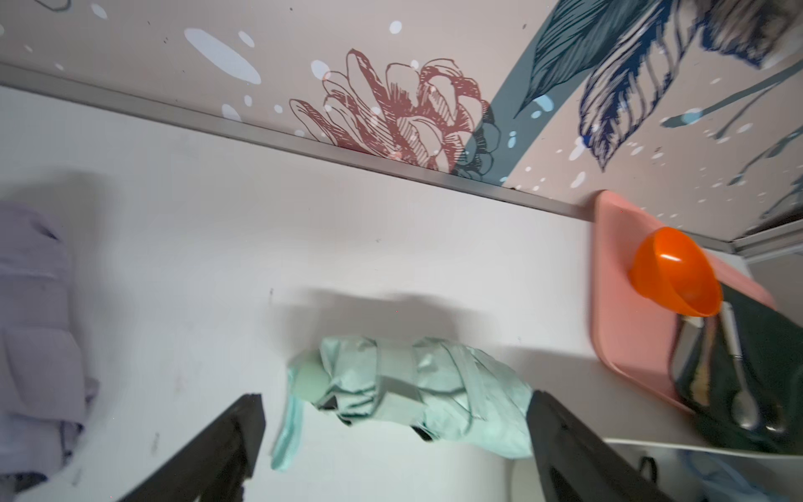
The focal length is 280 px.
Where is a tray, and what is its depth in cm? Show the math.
Location: (634, 331)
Edge pixels: (616, 194), (642, 387)
Apparent span = sqrt((642 - 616)^2 + (387 - 194)^2) = 195 px
True span ≈ 27.1 cm
Distance from the camera = focal length * true span / apparent span = 280 * 27.1 / 195 = 38.9 cm
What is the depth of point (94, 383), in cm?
19.5
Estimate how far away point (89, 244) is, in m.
0.224
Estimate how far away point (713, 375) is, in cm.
38.0
